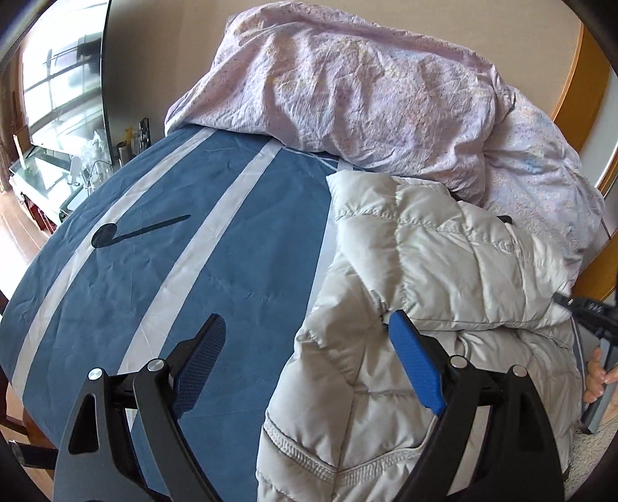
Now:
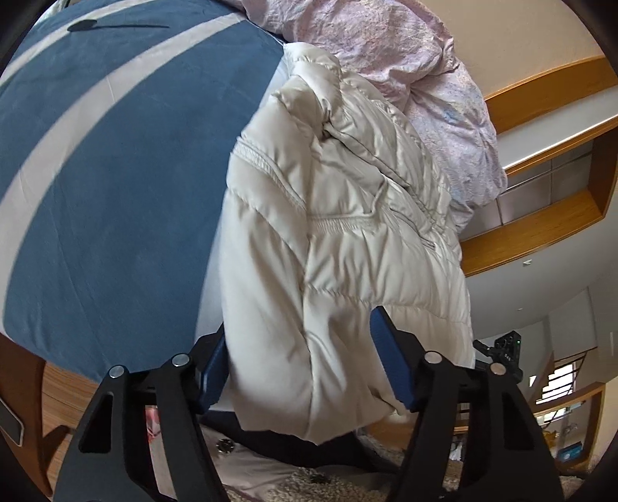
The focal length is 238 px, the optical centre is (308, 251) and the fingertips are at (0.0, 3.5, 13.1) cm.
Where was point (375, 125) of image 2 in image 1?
[447, 281]
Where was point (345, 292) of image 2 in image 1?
out of view
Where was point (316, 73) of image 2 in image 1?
[360, 241]
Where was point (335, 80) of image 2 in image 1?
[387, 235]
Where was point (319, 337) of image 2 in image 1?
out of view
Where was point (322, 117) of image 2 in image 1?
[378, 312]
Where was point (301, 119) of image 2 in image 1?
[343, 342]
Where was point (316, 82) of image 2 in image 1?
[361, 262]
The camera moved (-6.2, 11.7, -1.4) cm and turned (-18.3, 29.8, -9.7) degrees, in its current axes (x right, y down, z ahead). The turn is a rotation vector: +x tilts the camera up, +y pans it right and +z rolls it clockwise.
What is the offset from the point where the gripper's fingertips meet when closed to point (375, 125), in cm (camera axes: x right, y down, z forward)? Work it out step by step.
Same point in image 1: (447, 281)
Lens distortion: too large to triangulate
Depth ≈ 23.9 cm
Right of the camera ≈ 7.7 cm
Down from the camera ≈ -14.5 cm
Offset = (right, down, depth) − fingertips = (7.7, -14.5, 23.9) − (0.0, 3.5, 13.1) = (7.7, -18.0, 10.8) cm
Between the fingers? no
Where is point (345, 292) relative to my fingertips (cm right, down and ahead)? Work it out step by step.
Same point in image 1: out of view, so can't triangulate
Depth ≈ 13.7 cm
Right of the camera = (x − centre x) × depth / focal length = (345 − 308) × 13.7 / 238 = 2.1 cm
Down from the camera = (y − centre y) × depth / focal length = (292 − 251) × 13.7 / 238 = 2.4 cm
Offset = (right, down, depth) − fingertips = (2.1, 2.4, 13.7) − (0.0, 3.5, 13.1) = (2.1, -1.1, 0.6) cm
Between the fingers? maybe
